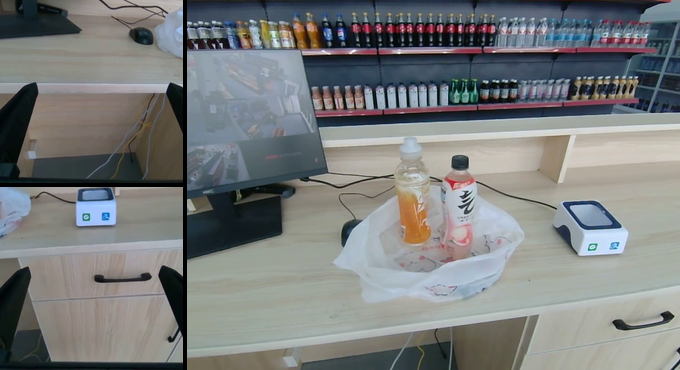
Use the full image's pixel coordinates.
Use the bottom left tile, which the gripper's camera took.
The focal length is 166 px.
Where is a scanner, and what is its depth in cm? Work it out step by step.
Location: (96, 212)
Opposite edges: (75, 207), (116, 206)
Size in the image = sqrt((116 - 75)^2 + (207 - 206)^2) = 41 px
Physical size ≈ 9.5 cm
Depth = focal length * physical size / size in the image = 166 * 9.5 / 41 = 38.5 cm
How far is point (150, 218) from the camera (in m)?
0.446
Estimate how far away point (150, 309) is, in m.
0.511
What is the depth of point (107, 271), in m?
0.393
